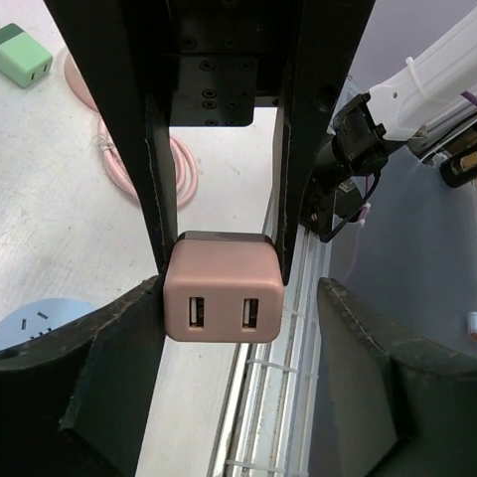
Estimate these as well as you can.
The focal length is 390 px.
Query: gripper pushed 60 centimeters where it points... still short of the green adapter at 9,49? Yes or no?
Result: No.
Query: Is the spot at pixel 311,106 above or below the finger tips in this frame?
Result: Above.
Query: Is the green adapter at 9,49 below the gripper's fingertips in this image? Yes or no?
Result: No.
